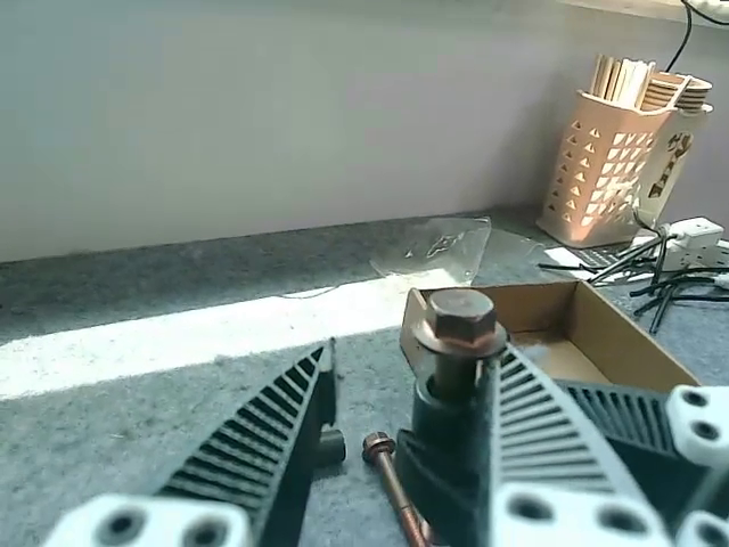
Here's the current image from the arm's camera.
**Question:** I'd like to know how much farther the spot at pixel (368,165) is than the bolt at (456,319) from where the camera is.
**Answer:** The extra depth of the spot at pixel (368,165) over the bolt at (456,319) is 0.422 meters.

